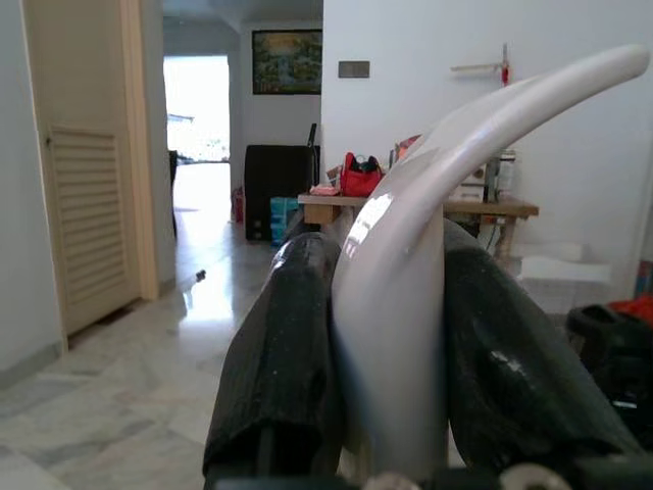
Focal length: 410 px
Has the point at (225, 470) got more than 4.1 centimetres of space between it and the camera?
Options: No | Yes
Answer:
Yes
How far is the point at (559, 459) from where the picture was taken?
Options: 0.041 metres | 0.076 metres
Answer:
0.076 metres
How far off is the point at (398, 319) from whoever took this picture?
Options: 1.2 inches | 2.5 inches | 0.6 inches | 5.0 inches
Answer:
2.5 inches
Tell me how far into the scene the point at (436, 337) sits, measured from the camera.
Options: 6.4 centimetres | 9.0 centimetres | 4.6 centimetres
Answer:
6.4 centimetres
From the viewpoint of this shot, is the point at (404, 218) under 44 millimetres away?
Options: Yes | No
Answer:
No
